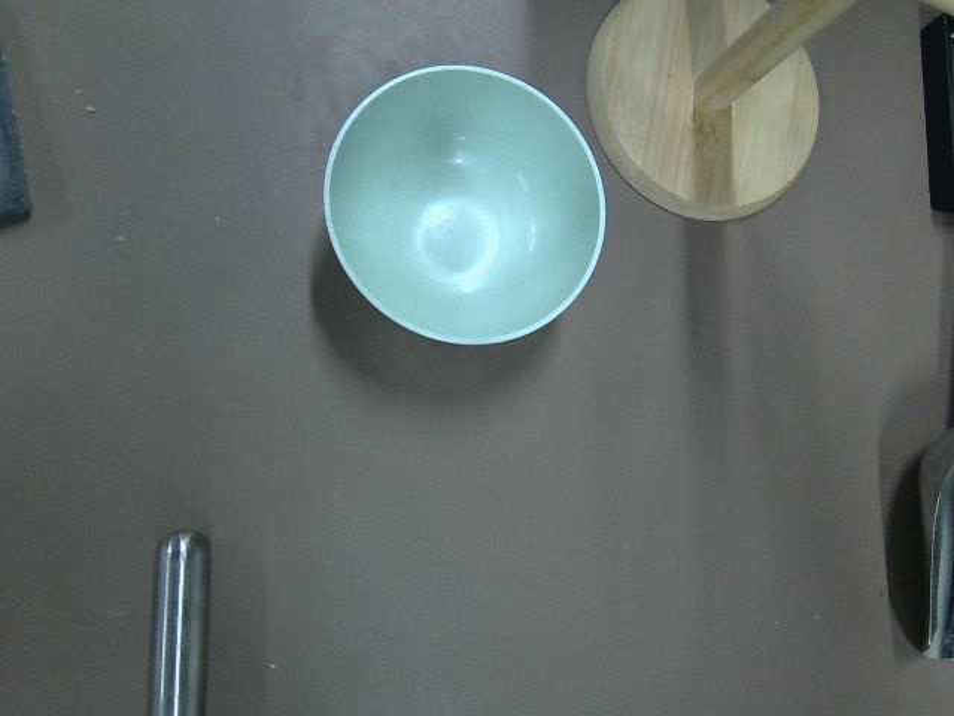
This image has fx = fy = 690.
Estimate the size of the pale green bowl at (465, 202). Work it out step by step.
True size ~ 13.3 cm
Edges: (362, 102), (567, 307)
Apparent size = sqrt((567 - 362)**2 + (307 - 102)**2) = 290 px
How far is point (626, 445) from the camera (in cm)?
38.3
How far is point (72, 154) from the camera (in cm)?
33.9
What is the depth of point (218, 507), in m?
0.34
